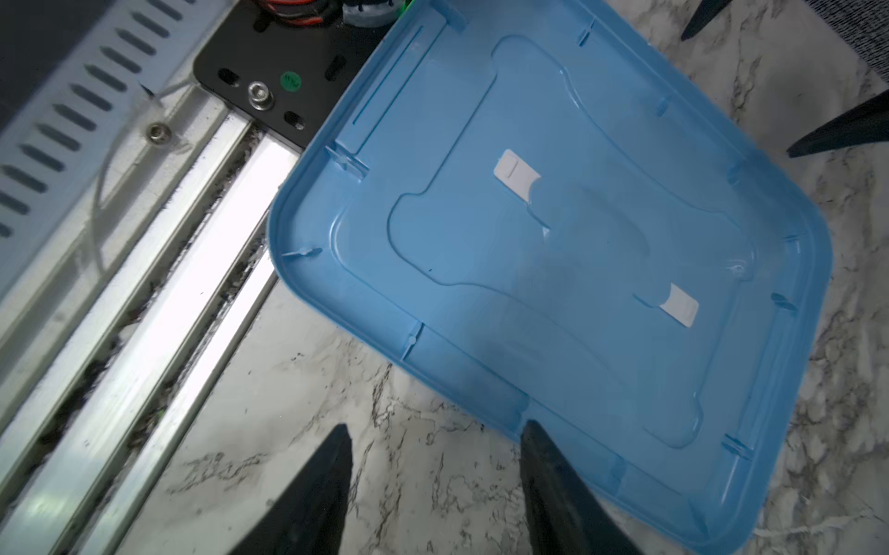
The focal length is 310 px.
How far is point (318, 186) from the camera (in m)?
0.162
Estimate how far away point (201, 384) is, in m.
0.148
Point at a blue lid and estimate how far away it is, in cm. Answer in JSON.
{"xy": [529, 218], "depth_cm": 18.6}
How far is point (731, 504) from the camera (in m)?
0.200
